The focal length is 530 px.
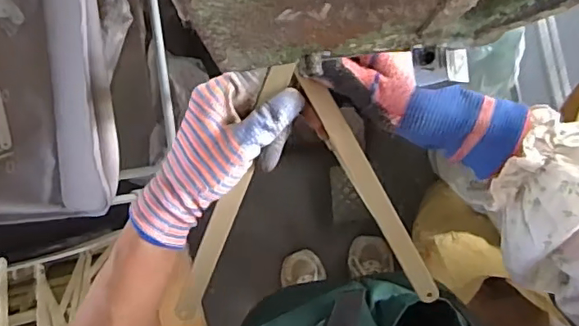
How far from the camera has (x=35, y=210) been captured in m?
0.725

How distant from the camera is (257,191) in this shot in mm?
1485

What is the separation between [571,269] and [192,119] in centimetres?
27.2

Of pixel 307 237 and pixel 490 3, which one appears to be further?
pixel 307 237

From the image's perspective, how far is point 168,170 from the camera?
15.00 inches

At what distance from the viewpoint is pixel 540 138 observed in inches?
13.59

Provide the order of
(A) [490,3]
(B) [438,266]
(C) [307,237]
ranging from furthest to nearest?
(C) [307,237]
(B) [438,266]
(A) [490,3]

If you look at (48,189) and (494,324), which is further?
(494,324)

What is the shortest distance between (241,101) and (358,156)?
9.8 cm

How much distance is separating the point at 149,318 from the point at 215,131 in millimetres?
155

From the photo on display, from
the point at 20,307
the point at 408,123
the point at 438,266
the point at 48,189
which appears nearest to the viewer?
the point at 408,123

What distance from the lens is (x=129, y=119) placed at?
1.995 feet

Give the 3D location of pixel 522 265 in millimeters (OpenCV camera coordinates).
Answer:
(160, 71, 369)

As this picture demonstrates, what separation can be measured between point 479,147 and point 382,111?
70 millimetres

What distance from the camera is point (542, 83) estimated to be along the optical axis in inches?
60.84

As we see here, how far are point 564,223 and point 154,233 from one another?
0.903 ft

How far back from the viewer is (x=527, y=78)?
157.6 centimetres

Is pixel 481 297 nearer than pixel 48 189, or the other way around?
pixel 48 189

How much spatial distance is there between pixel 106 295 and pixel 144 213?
0.065 metres

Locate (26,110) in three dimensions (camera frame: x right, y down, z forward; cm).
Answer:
(-38.1, -7.7, 75.9)

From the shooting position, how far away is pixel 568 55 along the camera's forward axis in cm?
146.6

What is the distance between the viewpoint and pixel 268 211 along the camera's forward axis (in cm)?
150.9

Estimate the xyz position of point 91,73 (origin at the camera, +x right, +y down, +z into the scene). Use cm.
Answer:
(-21.8, -9.8, 57.7)
